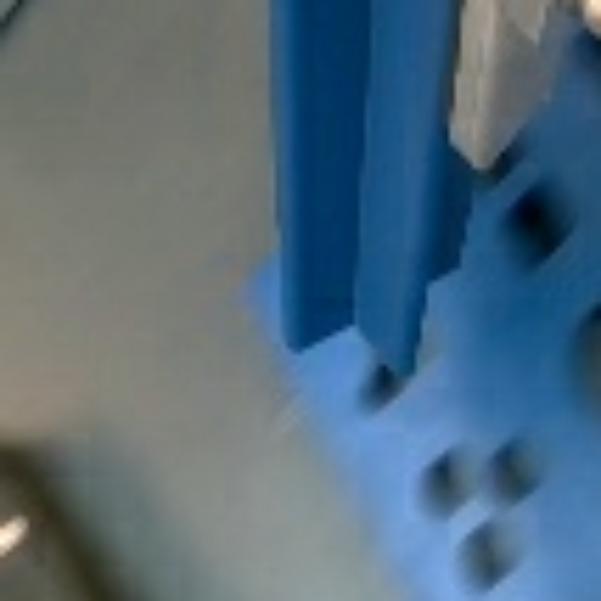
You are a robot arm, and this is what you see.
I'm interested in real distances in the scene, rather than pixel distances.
Operator: Measure how far the spot at pixel (47, 334) and the spot at pixel (120, 2) are from each other. Reply in plain English.
Robot: The estimated distance from the spot at pixel (120, 2) to the spot at pixel (47, 334) is 0.146 m.
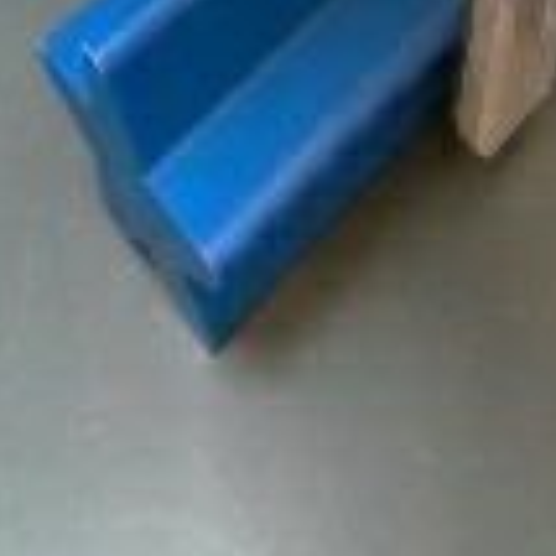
Operator: Measure how far the spot at pixel (85, 350) and the spot at pixel (283, 127) are from each other. Reply in plain English.
Robot: The estimated distance from the spot at pixel (283, 127) to the spot at pixel (85, 350) is 0.042 m.
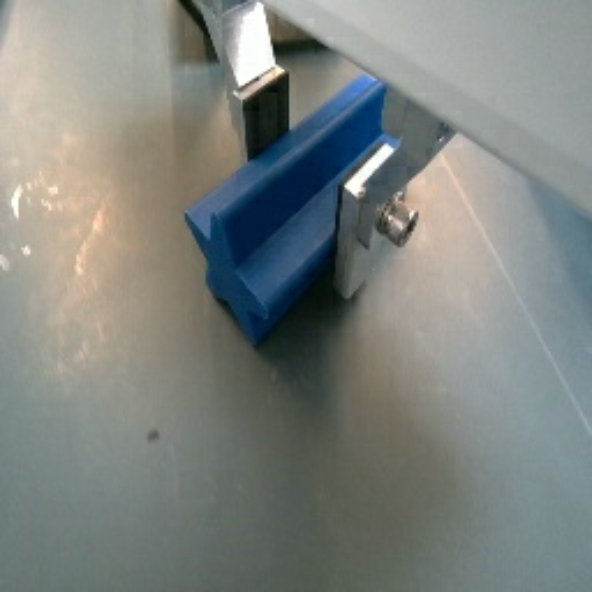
Operator: Measure how far the spot at pixel (107, 28) and the spot at pixel (211, 68) are from each other. Reply in plain English.
Robot: The estimated distance from the spot at pixel (211, 68) to the spot at pixel (107, 28) is 0.079 m.
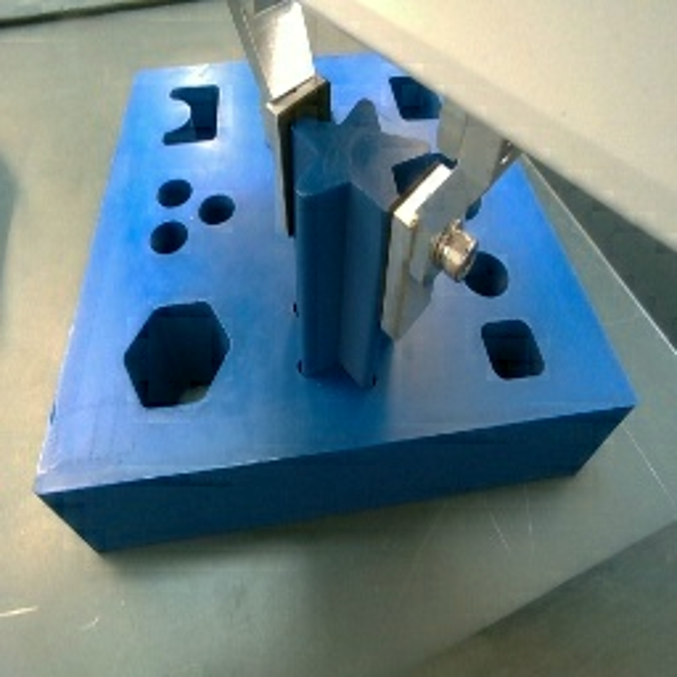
Operator: Measure how far the spot at pixel (339, 636) and the spot at pixel (371, 371) are from each other. Reply in plain English.
Robot: The estimated distance from the spot at pixel (371, 371) to the spot at pixel (339, 636) is 0.084 m.
